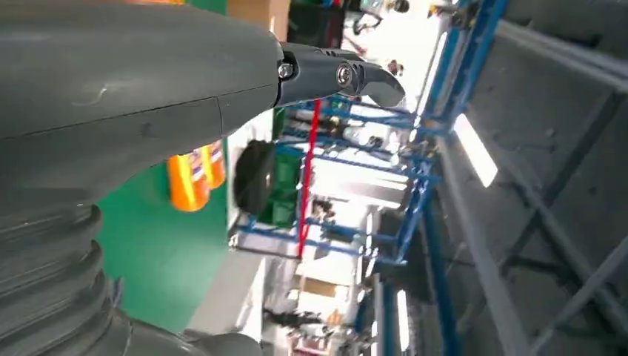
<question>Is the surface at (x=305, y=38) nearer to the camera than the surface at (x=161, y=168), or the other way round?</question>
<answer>the surface at (x=161, y=168)</answer>
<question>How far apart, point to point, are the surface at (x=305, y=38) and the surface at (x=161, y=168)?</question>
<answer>1.63 m</answer>
